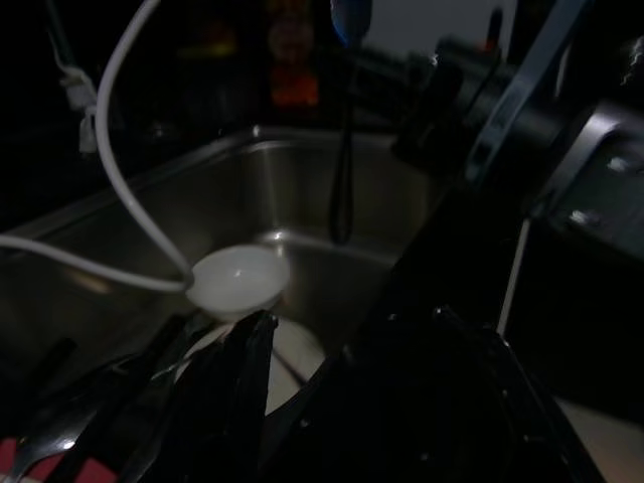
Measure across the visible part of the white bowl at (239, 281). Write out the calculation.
Real size ≈ 14.6 cm
Opposite edges: (191, 301), (286, 262)
Apparent size = √((286 - 191)² + (301 - 262)²) = 103 px
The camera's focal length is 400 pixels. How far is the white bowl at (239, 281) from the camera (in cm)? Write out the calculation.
Depth = focal length · real size / apparent size = 400 · 14.6 / 103 = 56.7 cm
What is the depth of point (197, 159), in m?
0.575
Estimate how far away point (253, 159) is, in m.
0.632
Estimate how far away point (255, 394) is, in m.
0.084
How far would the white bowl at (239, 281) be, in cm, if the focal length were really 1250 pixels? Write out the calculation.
Depth = focal length · real size / apparent size = 1250 · 14.6 / 103 = 177.2 cm
